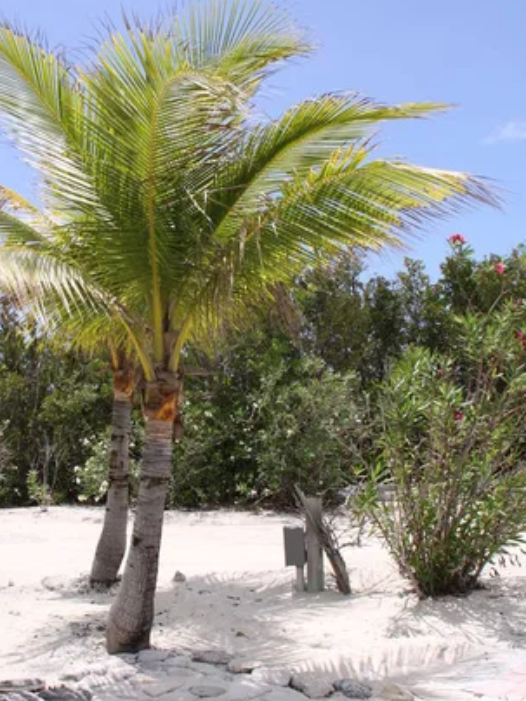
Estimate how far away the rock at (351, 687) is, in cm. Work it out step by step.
Endpoints: (334, 687), (372, 690)
Actual size ≈ 21.7 cm
Apparent size = √((372 − 334)² + (690 − 687)²) = 38 px
Focal length ≈ 770 px
Distance from the camera = focal length × actual size / apparent size = 770 × 21.7 / 38 = 439.7 cm
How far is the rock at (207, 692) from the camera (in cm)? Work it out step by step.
Endpoints: (188, 690), (226, 690)
Actual size ≈ 21.3 cm
Apparent size = 226 − 188 = 38 px
Distance from the camera = focal length × actual size / apparent size = 770 × 21.3 / 38 = 431.6 cm
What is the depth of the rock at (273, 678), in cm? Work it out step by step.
Endpoints: (250, 673), (290, 680)
Actual size ≈ 23.8 cm
Apparent size = √((290 − 250)² + (680 − 673)²) = 41 px
Distance from the camera = focal length × actual size / apparent size = 770 × 23.8 / 41 = 447.0 cm
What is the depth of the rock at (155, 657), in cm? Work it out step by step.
Endpoints: (136, 660), (170, 653)
Actual size ≈ 23.3 cm
Apparent size = √((170 − 136)² + (660 − 653)²) = 35 px
Distance from the camera = focal length × actual size / apparent size = 770 × 23.3 / 35 = 512.6 cm
